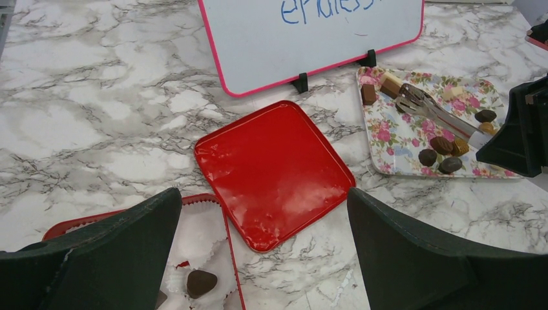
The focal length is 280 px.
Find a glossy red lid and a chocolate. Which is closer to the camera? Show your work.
Glossy red lid: at (278, 174), depth ~ 40.6 cm
Chocolate: at (440, 143), depth ~ 46.4 cm
Comparison: 40.6 < 46.4
Closer to the camera: glossy red lid
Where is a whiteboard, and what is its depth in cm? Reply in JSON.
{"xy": [278, 39], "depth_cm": 42.6}
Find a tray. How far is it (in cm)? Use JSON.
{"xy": [400, 132], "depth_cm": 47.8}
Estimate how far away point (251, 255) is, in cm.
35.8
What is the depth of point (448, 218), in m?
0.428
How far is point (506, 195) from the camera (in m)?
0.464
